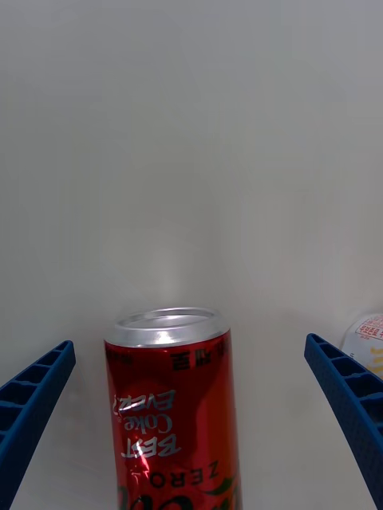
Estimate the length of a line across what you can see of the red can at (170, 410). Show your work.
Real size ≈ 4.8 cm
Endpoints: (111, 415), (235, 406)
Size in pixels = sqrt((235 - 111)^2 + (415 - 406)^2) = 124 px
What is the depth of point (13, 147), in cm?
14.4
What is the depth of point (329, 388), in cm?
12.3
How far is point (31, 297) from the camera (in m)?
0.145
